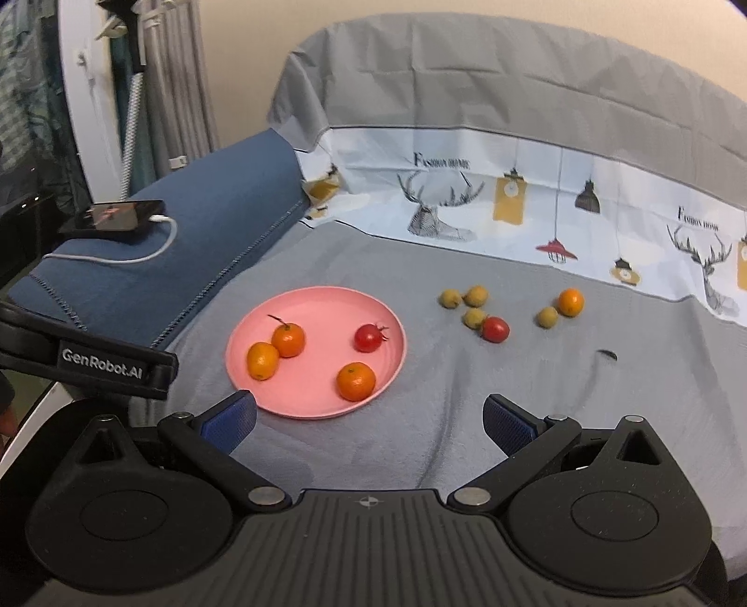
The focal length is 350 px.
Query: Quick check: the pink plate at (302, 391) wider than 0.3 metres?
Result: No
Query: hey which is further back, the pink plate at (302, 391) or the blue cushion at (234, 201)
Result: The blue cushion
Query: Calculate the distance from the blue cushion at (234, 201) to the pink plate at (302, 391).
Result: 31 centimetres
